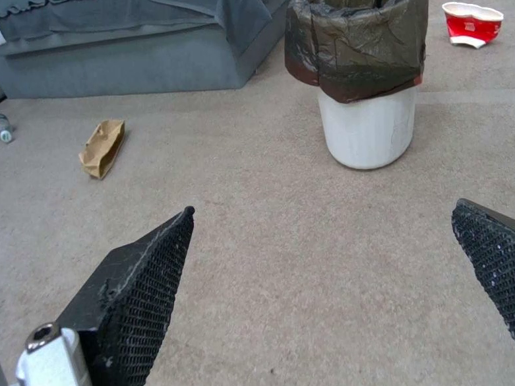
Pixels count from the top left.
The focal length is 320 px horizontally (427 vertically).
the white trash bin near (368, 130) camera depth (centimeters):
66.1
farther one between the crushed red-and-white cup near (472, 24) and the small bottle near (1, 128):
small bottle
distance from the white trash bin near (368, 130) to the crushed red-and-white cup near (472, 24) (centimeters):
53.7
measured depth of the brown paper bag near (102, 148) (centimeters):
100.2
